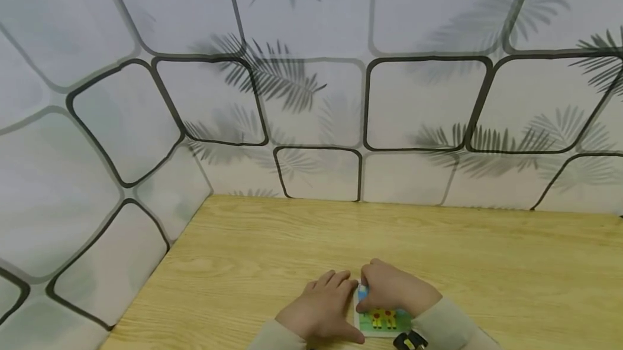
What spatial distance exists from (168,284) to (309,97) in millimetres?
476

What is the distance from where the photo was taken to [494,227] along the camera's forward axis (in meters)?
0.606

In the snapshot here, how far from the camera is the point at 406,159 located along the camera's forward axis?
580mm

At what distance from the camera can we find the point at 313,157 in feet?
2.012

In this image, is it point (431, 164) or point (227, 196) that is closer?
point (431, 164)

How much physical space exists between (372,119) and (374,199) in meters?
0.246

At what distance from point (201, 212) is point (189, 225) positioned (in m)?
0.051

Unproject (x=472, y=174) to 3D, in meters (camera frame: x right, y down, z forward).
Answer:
(0.337, -0.001, 0.580)

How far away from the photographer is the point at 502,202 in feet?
2.044

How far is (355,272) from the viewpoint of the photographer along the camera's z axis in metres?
0.544

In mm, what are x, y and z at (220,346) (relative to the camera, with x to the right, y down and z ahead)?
(-147, 306, 461)

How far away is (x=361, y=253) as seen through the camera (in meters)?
0.583

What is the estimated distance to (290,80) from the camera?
49.5 centimetres

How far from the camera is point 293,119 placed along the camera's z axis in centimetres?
55.3

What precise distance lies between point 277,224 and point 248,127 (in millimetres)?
252

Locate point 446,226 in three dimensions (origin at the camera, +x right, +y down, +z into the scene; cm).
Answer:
(30.3, 12.7, 62.1)

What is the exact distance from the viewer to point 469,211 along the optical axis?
650mm

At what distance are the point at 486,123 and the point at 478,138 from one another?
0.034m

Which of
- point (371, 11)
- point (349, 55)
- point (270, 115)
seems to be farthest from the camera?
point (270, 115)

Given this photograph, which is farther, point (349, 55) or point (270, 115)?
point (270, 115)

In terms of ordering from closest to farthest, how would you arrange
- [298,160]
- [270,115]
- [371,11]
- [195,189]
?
[371,11]
[270,115]
[298,160]
[195,189]

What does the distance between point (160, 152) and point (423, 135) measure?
514 mm

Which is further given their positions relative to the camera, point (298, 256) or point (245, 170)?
point (245, 170)
